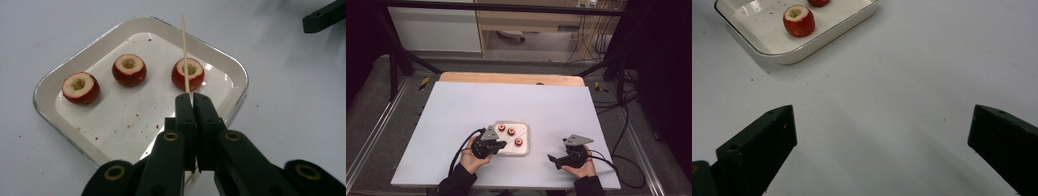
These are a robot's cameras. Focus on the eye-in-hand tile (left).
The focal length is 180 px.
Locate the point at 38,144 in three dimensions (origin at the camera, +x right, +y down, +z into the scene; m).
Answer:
(-0.110, 0.038, 0.144)

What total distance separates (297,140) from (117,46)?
202 millimetres

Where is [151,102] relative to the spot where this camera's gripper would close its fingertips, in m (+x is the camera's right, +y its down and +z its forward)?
(-0.030, -0.003, 0.051)

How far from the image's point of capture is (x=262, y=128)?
16.0 centimetres

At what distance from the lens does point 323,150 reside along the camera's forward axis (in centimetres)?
15.1

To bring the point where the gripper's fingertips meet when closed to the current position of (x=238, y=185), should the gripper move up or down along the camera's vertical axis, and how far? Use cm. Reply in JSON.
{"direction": "down", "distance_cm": 2.0}

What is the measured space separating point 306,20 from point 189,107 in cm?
16.8

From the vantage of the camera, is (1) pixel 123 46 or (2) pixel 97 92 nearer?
(2) pixel 97 92

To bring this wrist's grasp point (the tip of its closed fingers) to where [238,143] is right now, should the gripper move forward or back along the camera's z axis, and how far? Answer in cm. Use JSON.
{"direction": "back", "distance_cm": 4.9}

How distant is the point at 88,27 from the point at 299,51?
0.856ft

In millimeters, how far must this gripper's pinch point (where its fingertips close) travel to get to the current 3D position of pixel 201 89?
67

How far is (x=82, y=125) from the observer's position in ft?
0.494

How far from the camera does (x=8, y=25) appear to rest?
21.3 cm

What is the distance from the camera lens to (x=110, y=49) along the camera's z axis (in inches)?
7.64

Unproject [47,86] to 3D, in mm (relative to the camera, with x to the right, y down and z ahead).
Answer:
(-111, -11, 155)

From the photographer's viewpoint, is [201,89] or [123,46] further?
[123,46]

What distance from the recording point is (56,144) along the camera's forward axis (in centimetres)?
14.4

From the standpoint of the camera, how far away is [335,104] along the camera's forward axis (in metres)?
0.177

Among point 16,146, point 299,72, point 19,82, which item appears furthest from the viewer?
point 299,72

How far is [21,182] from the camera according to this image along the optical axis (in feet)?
0.424

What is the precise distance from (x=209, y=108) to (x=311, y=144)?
0.130 m

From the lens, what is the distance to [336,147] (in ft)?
0.504

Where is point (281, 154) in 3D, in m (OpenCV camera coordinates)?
(0.091, 0.048, 0.148)

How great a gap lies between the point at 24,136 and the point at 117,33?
130 mm

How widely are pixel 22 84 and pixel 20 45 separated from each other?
5.8 cm

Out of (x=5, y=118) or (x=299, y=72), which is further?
(x=299, y=72)

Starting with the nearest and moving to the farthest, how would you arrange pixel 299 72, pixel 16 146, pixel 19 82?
pixel 16 146 → pixel 19 82 → pixel 299 72
